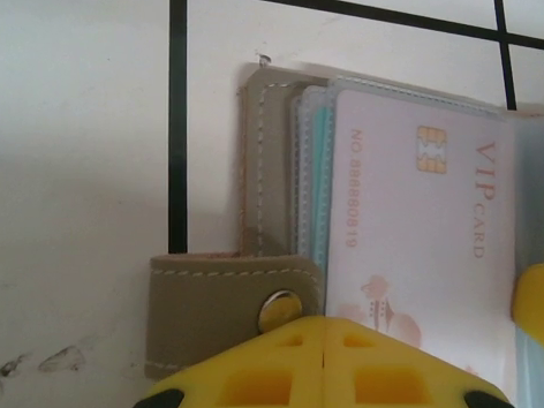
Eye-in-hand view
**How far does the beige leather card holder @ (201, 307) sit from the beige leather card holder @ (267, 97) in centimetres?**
5.0 cm

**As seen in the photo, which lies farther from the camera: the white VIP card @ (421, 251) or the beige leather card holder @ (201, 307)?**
The white VIP card

